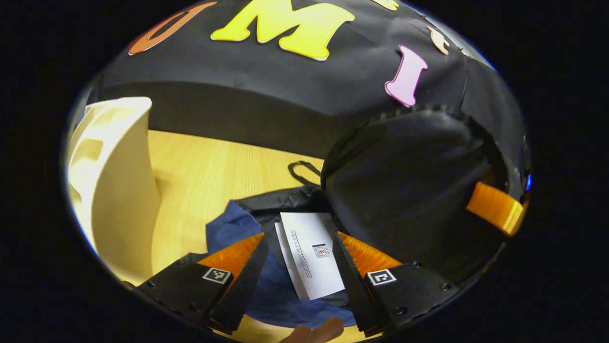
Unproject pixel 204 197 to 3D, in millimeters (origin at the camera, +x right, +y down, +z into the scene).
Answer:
(-193, 56, 252)

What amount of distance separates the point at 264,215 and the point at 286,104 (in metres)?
0.340

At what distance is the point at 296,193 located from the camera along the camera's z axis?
0.944ft

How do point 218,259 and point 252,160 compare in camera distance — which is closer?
point 218,259

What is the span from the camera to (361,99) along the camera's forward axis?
1.441 feet

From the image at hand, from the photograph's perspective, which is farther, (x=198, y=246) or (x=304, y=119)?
(x=304, y=119)

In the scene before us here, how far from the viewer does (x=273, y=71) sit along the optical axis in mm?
324

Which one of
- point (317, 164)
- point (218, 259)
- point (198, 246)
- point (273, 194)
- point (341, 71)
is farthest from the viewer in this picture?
point (317, 164)

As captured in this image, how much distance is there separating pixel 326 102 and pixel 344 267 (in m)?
0.469

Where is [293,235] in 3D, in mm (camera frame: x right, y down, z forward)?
(-15, 103, 203)

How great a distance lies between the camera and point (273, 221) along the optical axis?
24.1 cm

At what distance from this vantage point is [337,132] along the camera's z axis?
51.0 cm

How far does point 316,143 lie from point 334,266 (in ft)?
1.429

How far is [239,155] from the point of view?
41.0 cm

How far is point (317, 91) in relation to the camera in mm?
401

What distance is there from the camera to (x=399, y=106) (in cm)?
45.0

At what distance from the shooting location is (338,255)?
11.2 cm

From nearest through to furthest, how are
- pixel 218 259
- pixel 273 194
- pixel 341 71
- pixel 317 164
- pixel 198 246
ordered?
pixel 218 259
pixel 198 246
pixel 273 194
pixel 341 71
pixel 317 164

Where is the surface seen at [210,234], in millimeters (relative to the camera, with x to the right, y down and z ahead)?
(-139, 105, 182)

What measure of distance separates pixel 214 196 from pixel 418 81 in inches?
29.03

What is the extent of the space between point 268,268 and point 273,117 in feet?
1.365

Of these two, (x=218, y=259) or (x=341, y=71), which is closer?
(x=218, y=259)

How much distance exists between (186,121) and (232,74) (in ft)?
0.660
